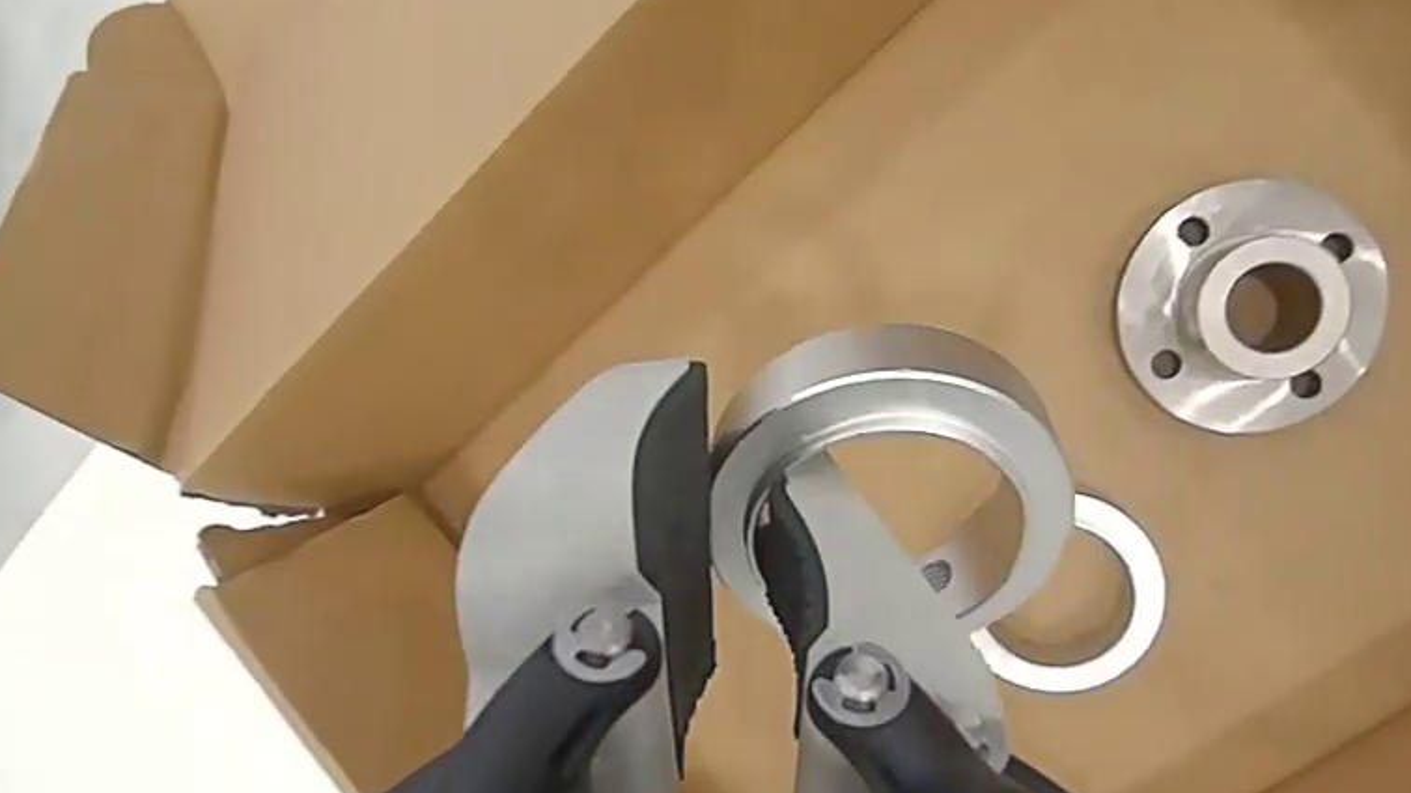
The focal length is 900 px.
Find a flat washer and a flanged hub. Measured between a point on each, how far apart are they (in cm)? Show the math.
Flat washer: pixel (1145, 592), depth ≈ 20.7 cm
Flanged hub: pixel (1180, 318), depth ≈ 19.3 cm
Gap across the image ≈ 6.2 cm
Depth gap = 20.7 - 19.3 = 1.4 cm
Distance = sqrt(gap across the image^2 + depth gap^2) = sqrt(6.2^2 + 1.4^2) = 6.4 cm
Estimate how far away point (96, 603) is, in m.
0.32
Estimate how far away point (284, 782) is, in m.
0.31
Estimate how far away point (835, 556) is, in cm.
10.2
